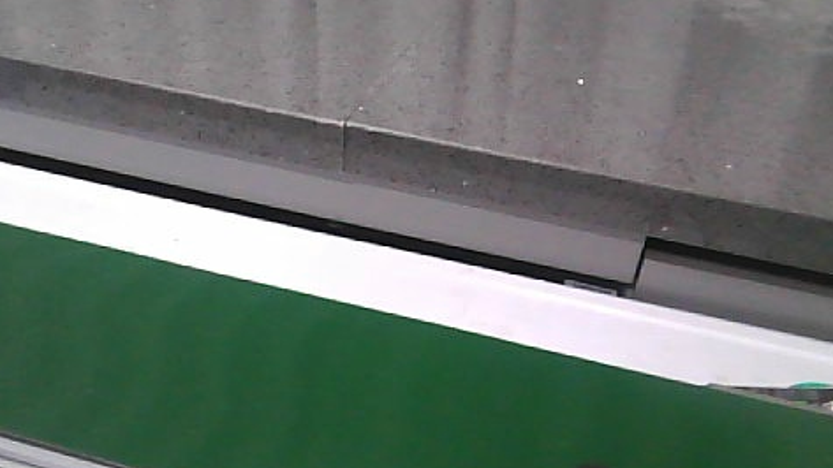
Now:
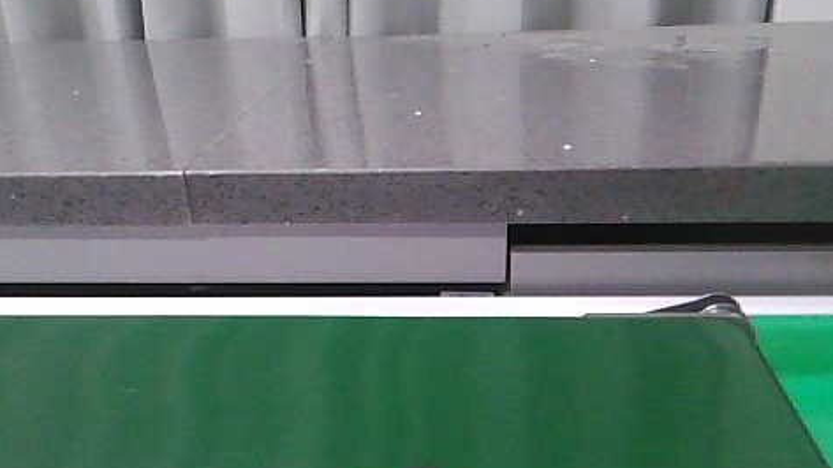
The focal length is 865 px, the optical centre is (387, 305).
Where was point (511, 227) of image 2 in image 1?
[651, 239]
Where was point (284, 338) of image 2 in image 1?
[420, 348]
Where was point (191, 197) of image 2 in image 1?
[346, 148]
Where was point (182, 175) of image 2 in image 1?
[342, 125]
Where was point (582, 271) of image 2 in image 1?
[710, 291]
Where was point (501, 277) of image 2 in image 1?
[628, 277]
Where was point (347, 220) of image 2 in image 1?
[491, 200]
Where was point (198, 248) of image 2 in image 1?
[342, 192]
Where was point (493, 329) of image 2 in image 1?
[618, 383]
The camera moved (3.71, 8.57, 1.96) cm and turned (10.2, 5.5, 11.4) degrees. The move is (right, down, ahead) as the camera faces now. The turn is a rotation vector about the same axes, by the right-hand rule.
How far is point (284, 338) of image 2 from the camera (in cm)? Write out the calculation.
Same point in image 1: (420, 348)
Lens distortion: small
Corrected for the turn = (420, 348) rotated by (-10.2, -5.5, -11.4) degrees = (361, 505)
Shift in y = 505 - 338 = 167 px
Pixels from centre = 505 - 305 = 200 px
Depth = (focal length × move down - pixels from centre × move ahead) / shift = (865 × 8.57 - 200 × 1.96) / 167 = (7413.05 - 392) / 167 = 7021.05 / 167 = 42.0 cm
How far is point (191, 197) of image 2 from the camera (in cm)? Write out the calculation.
Same point in image 1: (346, 148)
Lens distortion: small
Corrected for the turn = (346, 148) rotated by (-10.2, -5.5, -11.4) degrees = (249, 321)
Shift in y = 321 - 197 = 124 px
Pixels from centre = 321 - 305 = 16 px
Depth = (focal length × move down - pixels from centre × move ahead) / shift = (865 × 8.57 - 16 × 1.96) / 124 = (7413.05 - 31.36) / 124 = 7381.69 / 124 = 59.5 cm
